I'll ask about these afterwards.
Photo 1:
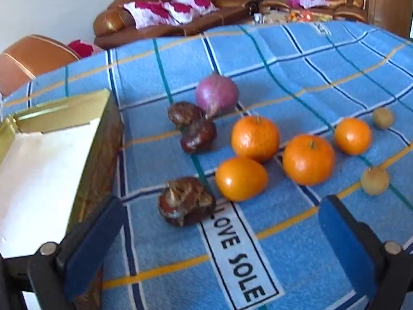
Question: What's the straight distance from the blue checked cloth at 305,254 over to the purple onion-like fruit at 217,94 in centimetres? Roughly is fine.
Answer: 19 cm.

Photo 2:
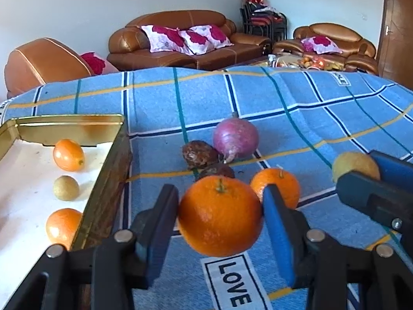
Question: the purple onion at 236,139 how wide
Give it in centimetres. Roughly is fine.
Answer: 5 cm.

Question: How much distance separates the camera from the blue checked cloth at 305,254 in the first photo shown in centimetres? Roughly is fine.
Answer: 15 cm.

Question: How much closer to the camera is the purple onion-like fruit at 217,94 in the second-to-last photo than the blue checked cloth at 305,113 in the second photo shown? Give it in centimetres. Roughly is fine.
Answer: 8 cm.

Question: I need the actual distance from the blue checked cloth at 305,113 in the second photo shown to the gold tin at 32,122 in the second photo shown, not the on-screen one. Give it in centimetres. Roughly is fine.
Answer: 40 cm.

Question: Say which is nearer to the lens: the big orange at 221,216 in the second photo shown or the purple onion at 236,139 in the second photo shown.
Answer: The big orange.

